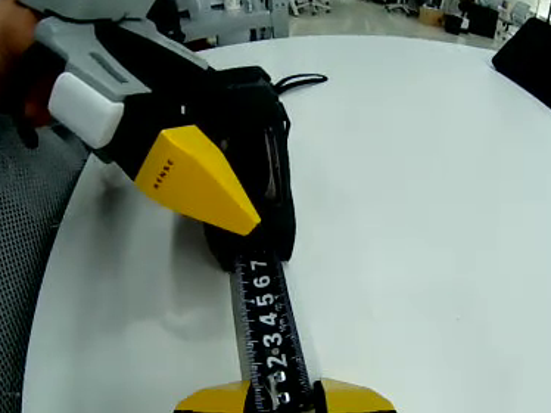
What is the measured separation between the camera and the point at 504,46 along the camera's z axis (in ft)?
1.225

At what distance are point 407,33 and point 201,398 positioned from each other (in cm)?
381.8

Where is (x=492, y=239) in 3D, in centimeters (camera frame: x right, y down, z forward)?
(14.0, 1.8, 16.6)

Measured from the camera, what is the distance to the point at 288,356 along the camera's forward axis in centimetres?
11.6

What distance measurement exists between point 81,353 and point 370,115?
0.935 ft

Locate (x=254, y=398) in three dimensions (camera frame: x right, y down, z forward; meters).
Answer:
(-0.007, 0.065, 0.091)

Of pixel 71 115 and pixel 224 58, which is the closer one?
pixel 71 115

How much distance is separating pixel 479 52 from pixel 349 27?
122.36 inches

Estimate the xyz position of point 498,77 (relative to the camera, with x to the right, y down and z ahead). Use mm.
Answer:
(351, -215, 374)

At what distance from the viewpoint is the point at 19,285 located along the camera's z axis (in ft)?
0.536

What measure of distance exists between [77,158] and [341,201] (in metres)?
0.243

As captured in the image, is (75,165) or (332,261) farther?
(75,165)

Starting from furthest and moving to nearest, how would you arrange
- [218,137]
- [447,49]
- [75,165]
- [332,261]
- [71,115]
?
[447,49]
[75,165]
[332,261]
[218,137]
[71,115]

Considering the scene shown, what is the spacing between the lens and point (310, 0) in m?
3.557

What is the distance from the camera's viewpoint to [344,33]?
2843 mm

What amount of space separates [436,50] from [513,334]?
0.481 meters

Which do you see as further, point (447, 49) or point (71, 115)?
point (447, 49)

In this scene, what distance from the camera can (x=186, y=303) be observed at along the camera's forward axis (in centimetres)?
15.1

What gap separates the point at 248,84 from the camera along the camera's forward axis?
130 millimetres

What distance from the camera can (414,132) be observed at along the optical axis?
0.250m

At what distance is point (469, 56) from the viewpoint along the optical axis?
0.432 m

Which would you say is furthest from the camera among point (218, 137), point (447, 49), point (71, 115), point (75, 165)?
point (447, 49)

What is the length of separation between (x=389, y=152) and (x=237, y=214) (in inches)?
6.24
